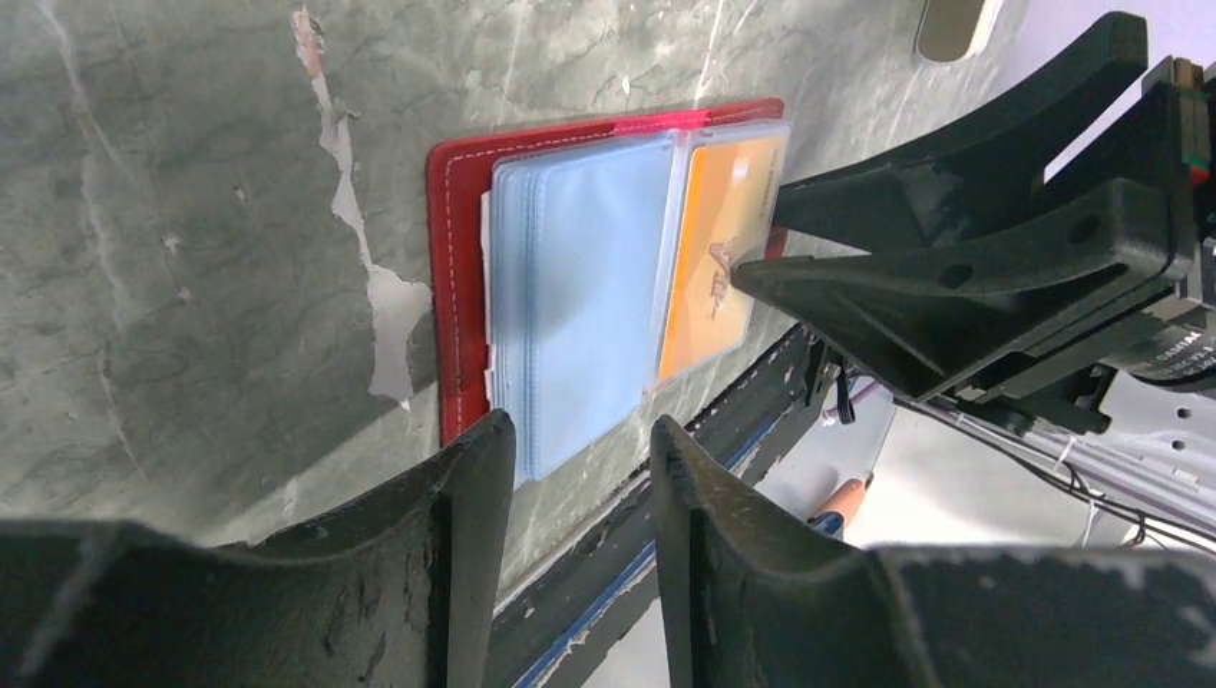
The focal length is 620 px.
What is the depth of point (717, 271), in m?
0.228
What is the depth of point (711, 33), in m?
0.188
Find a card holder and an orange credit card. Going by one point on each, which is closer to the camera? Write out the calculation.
Card holder: at (580, 199), depth ≈ 15.5 cm
Orange credit card: at (736, 165), depth ≈ 21.0 cm
Comparison: 15.5 < 21.0
Closer to the camera: card holder
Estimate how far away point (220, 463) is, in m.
0.121
